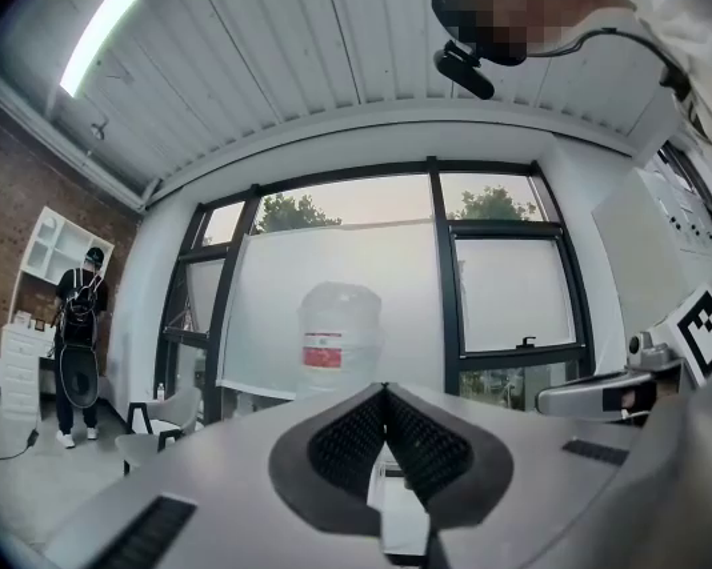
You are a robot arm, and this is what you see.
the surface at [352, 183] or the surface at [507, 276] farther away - the surface at [352, 183]
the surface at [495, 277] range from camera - 1.03m
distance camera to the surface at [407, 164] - 1.44m
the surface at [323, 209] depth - 1.57m
